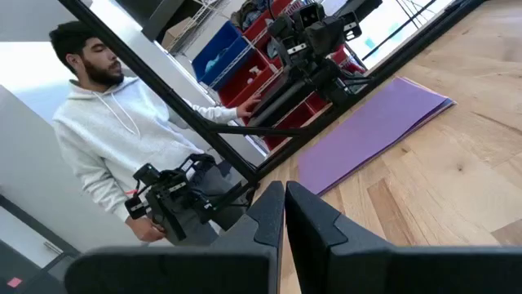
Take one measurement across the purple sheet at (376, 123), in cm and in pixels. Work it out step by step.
Real size ~ 31.0 cm
Opposite edges: (299, 177), (426, 89)
Apparent size = sqrt((426 - 299)**2 + (177 - 89)**2) = 155 px
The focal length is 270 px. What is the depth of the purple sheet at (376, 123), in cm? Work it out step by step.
Distance = focal length * real size / apparent size = 270 * 31.0 / 155 = 54.0 cm
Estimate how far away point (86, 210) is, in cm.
229.0
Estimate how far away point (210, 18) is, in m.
2.319
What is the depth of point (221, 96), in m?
2.257
